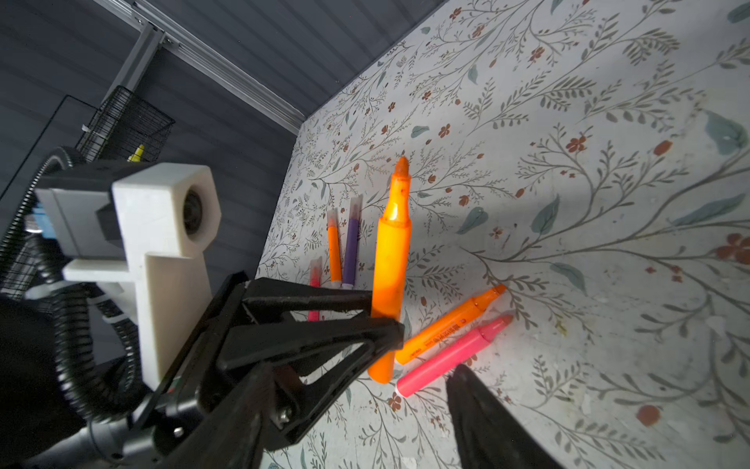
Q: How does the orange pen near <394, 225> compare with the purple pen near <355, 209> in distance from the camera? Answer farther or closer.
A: closer
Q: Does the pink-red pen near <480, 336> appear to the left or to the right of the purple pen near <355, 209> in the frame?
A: right
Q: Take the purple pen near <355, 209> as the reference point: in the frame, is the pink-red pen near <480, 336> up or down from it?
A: down
